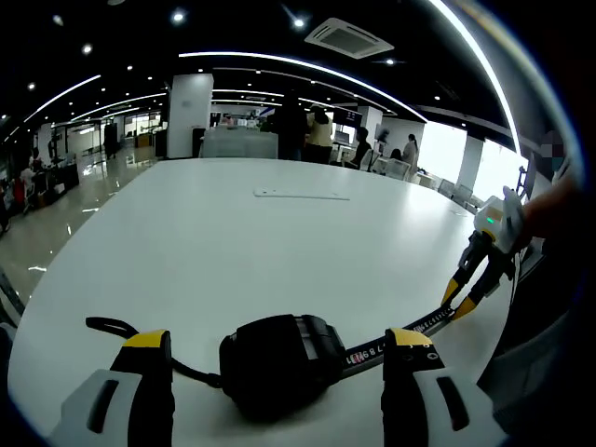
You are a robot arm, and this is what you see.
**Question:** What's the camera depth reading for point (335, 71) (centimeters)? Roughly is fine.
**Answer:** 321

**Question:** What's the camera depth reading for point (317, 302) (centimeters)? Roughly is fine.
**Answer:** 23

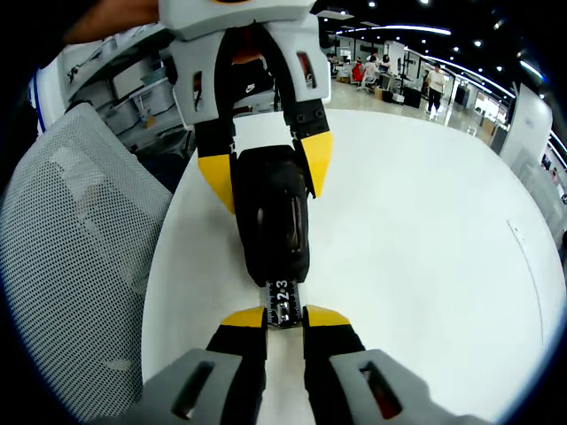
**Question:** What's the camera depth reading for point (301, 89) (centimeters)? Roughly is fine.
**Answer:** 9

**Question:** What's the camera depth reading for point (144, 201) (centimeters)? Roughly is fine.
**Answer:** 19

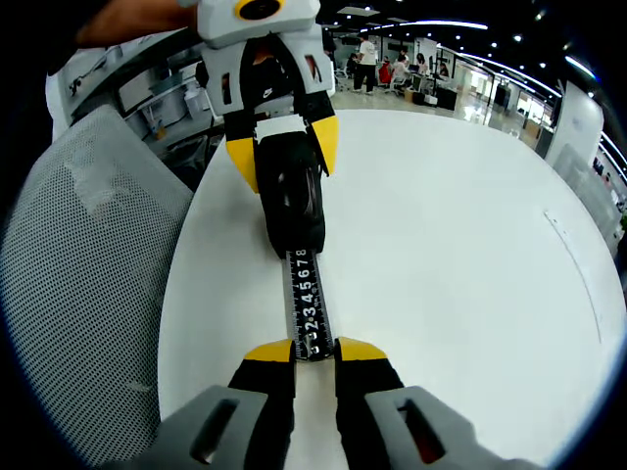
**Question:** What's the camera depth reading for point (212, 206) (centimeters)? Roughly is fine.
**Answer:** 23

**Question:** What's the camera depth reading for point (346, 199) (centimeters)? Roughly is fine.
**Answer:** 22

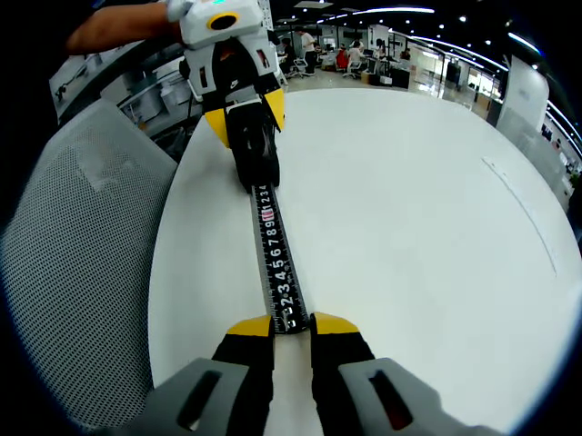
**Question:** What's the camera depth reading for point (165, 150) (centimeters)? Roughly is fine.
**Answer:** 107

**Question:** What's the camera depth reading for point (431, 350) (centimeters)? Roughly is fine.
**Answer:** 9

